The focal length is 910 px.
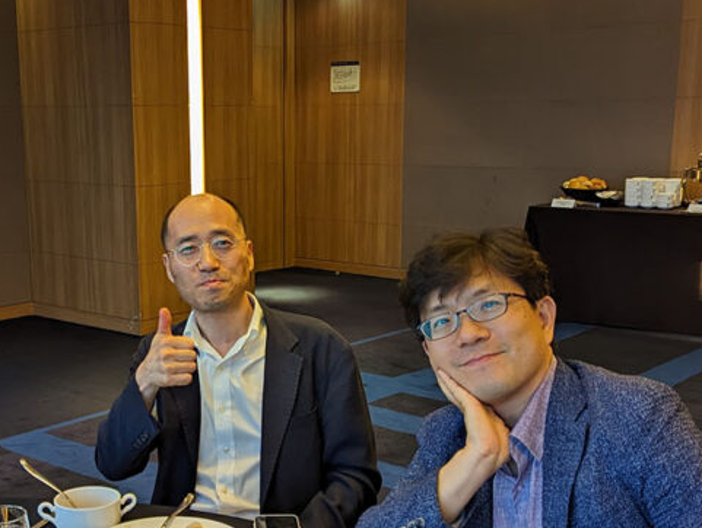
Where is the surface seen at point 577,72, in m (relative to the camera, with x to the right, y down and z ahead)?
(1.98, -1.69, 8.51)

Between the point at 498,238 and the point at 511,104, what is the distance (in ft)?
24.6

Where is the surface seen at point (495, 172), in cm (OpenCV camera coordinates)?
(136, -87, 908)

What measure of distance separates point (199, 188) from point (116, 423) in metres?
5.50

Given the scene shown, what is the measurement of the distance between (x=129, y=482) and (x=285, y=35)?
6.98m

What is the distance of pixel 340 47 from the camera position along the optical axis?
10.0m

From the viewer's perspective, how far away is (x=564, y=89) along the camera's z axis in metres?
8.60

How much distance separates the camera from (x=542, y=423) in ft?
5.29

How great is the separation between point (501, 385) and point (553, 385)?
0.31 feet

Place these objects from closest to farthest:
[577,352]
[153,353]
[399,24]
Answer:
[153,353] → [577,352] → [399,24]

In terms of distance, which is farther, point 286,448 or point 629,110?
point 629,110

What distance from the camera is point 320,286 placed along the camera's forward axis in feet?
30.8

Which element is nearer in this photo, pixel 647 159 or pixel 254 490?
pixel 254 490

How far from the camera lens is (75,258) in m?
7.50

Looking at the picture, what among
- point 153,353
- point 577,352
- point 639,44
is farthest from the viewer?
point 639,44

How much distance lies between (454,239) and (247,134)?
21.3 ft

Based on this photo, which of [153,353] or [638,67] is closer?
[153,353]

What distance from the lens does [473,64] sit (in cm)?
913

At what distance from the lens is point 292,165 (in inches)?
412

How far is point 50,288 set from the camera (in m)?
7.73

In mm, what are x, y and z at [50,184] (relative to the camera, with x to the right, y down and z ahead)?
(-2557, -678, 7580)

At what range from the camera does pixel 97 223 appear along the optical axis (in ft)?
23.9

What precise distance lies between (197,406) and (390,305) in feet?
20.2
